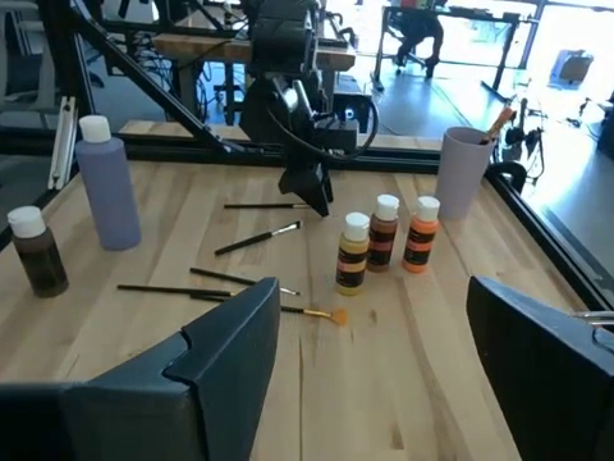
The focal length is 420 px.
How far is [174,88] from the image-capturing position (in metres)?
1.763

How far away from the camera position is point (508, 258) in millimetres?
569

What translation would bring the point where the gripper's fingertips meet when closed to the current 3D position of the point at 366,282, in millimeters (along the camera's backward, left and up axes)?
(-408, -55, -47)

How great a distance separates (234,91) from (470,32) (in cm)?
266.6

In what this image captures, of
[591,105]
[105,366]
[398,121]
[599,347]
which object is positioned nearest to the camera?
[599,347]

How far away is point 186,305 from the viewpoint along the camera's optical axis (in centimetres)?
47.3

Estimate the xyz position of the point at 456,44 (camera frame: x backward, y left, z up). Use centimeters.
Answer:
(-419.2, -156.9, 195.5)

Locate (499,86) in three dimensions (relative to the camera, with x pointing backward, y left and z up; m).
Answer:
(-4.306, -2.097, 1.566)

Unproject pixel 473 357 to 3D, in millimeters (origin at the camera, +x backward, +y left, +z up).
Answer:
(-421, -176, -134)

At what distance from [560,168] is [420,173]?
2.682 meters

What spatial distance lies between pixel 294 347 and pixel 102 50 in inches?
21.39

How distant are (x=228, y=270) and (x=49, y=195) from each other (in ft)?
1.091

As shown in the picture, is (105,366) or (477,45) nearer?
(105,366)

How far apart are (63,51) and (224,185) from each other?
30.9 centimetres

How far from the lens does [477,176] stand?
60.4 centimetres

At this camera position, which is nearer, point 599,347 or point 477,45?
point 599,347

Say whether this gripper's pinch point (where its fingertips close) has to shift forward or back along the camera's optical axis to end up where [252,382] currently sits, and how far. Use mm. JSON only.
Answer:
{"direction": "back", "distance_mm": 24}

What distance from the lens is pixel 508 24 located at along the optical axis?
3.875 metres

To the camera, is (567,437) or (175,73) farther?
(175,73)

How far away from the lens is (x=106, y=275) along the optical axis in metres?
0.508

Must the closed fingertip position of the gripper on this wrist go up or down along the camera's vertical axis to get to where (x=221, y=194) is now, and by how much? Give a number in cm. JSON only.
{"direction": "up", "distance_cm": 7.6}

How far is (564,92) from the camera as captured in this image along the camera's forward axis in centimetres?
402.4

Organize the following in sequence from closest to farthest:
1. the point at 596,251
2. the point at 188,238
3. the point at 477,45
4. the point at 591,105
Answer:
the point at 188,238
the point at 596,251
the point at 591,105
the point at 477,45

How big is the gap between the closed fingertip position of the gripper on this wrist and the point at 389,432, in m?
0.296

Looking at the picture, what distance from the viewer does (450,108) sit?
361.3 centimetres

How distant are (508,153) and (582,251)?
27.88 inches

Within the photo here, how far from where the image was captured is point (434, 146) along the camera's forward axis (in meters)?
0.854
